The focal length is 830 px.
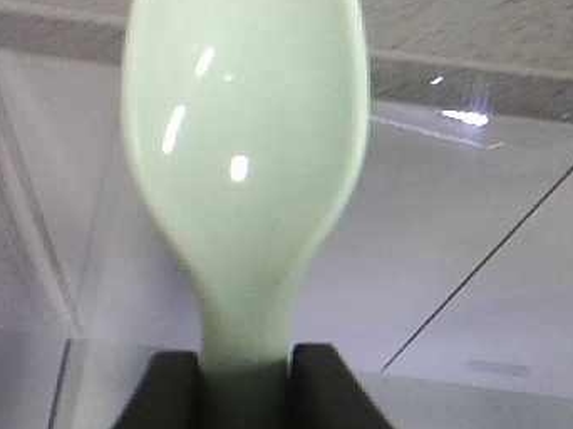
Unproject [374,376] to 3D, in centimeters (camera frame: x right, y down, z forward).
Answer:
(13.1, 24.1, 125.0)

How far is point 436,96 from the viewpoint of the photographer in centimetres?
46.0

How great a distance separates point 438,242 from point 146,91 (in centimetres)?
59.9

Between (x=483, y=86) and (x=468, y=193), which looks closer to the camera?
(x=483, y=86)

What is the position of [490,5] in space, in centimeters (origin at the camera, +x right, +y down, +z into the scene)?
(11.1, -11.5, 46.0)

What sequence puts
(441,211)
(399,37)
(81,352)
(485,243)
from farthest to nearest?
(81,352)
(485,243)
(441,211)
(399,37)

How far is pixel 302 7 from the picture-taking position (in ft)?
0.431

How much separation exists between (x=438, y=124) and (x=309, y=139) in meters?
0.365

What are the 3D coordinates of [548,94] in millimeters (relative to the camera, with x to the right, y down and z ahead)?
(142, -65, 458)

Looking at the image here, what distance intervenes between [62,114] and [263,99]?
392 mm

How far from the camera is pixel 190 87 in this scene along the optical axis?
14.9 centimetres

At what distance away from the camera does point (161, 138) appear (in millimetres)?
158

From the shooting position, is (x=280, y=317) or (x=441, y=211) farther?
(x=441, y=211)

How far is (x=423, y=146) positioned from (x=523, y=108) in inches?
2.78

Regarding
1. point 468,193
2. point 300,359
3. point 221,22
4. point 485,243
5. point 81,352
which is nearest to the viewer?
point 300,359

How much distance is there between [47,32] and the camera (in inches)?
17.00

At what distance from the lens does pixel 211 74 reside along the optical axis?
147 millimetres

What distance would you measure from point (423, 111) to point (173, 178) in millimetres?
333

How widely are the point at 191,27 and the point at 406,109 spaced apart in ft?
1.150

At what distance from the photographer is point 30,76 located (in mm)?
469

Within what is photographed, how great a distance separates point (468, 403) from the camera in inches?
50.71

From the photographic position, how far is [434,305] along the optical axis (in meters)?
0.876

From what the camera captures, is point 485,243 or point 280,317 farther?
point 485,243
